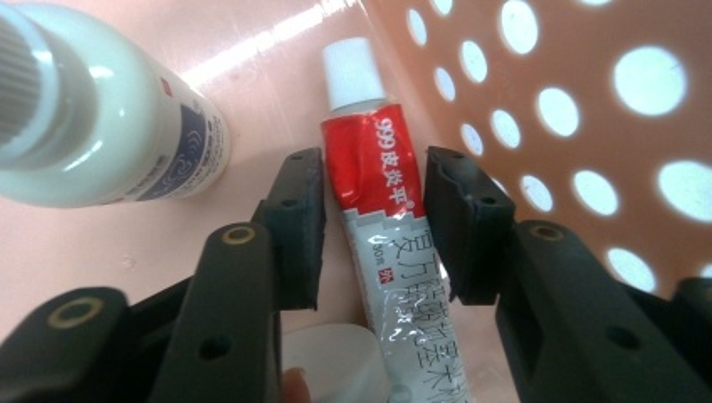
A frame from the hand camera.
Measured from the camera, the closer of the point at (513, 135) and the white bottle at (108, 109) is the white bottle at (108, 109).
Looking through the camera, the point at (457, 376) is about 4 inches away.
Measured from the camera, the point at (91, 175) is 2 inches away.
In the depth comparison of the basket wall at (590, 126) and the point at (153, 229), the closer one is the basket wall at (590, 126).
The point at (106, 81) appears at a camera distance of 2 inches.
